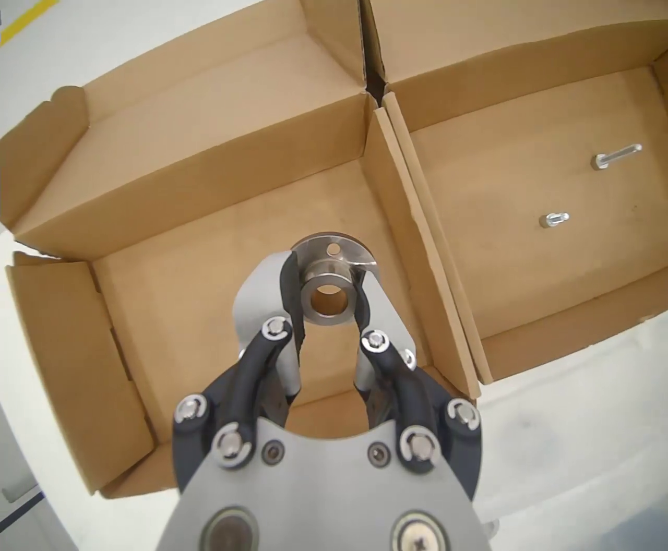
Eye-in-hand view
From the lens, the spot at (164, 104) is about 0.224 metres away.
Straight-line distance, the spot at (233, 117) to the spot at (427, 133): 0.169 metres.
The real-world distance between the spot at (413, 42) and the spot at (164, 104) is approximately 0.224 metres.
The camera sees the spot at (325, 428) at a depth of 0.197 metres.
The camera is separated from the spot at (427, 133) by 0.224 metres.
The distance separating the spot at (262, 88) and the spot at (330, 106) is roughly 0.062 metres.
